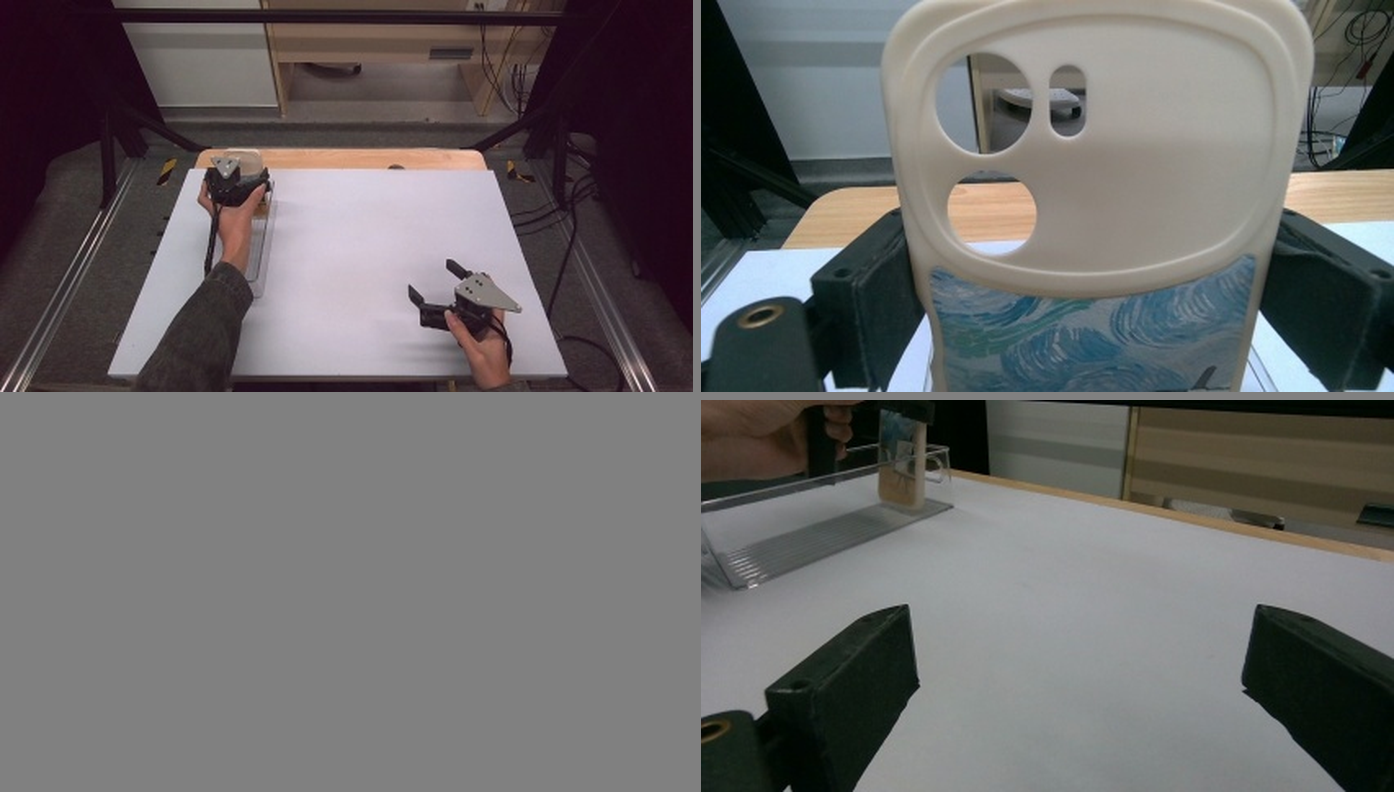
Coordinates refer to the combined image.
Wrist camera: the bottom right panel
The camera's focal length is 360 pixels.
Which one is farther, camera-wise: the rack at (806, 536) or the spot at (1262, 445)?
That would be the spot at (1262, 445).
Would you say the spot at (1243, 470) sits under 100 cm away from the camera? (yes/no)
No.
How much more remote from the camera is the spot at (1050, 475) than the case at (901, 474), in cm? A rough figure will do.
That's about 126 cm.
